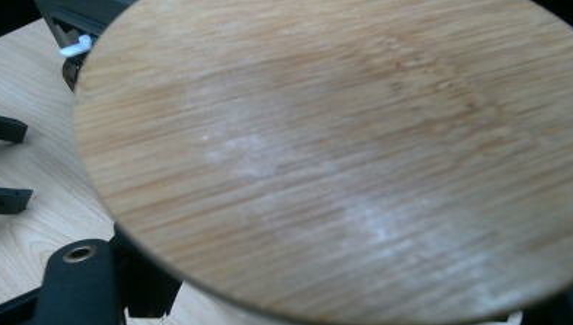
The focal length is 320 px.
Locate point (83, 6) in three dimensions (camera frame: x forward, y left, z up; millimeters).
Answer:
(198, 130, 100)

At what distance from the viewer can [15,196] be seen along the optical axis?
242mm

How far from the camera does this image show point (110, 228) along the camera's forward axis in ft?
0.820

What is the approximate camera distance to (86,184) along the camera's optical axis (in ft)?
0.912

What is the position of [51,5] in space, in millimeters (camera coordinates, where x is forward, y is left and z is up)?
(222, 169, 113)

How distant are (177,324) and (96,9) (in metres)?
0.207

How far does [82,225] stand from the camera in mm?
252

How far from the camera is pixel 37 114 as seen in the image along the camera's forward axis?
33.9 centimetres

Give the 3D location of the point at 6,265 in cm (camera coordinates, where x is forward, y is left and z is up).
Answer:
(23.1, 21.1, -7.8)

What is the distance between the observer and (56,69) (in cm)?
39.3

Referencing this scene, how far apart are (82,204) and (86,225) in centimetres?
2.2

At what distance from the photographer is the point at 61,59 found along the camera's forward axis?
407 mm

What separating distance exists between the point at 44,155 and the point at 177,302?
210 mm

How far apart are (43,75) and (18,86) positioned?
3.0 centimetres

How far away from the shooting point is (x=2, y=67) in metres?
0.397

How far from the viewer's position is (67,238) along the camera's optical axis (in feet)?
0.804
